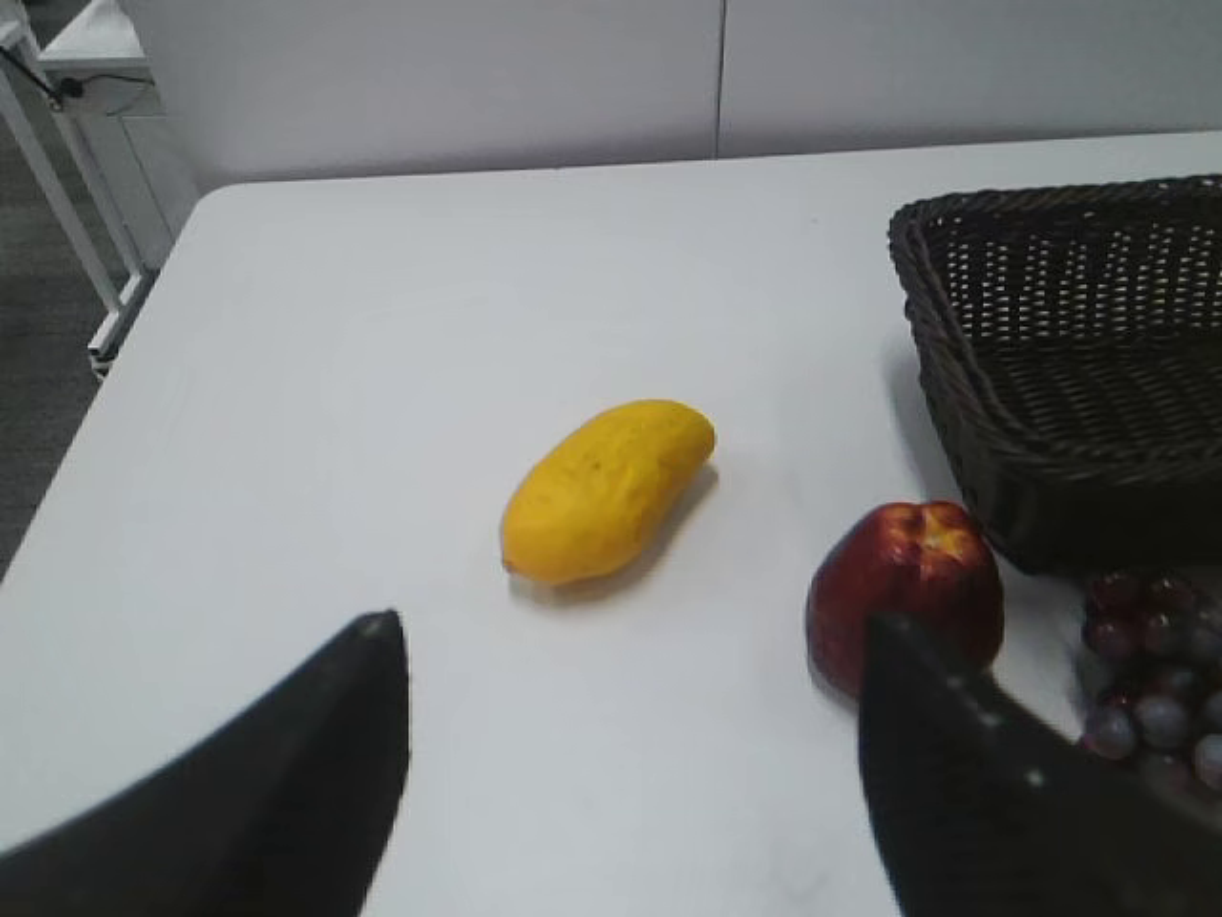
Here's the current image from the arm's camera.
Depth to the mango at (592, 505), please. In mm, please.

417 millimetres

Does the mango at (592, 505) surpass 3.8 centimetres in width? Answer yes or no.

yes

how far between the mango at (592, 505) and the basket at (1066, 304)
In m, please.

0.289 metres

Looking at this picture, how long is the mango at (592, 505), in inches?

4.3 inches

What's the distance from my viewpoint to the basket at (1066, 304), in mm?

511 millimetres

